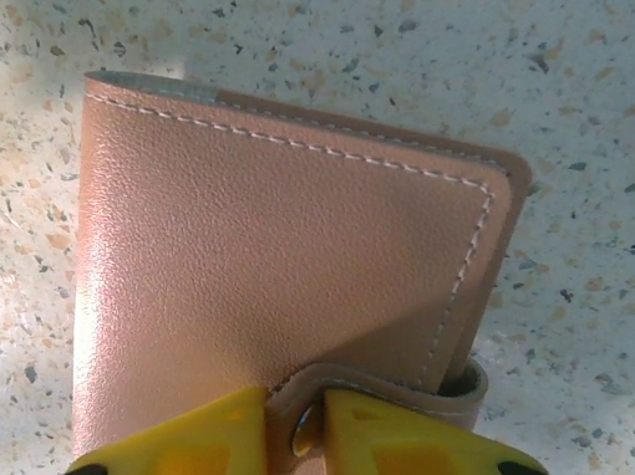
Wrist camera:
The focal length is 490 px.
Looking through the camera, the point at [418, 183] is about 75mm away.
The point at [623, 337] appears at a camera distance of 97mm.
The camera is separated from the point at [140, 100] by 75mm.
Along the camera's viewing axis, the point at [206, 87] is 82mm out.
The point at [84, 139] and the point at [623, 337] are 106mm apart.
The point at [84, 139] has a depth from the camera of 81mm.
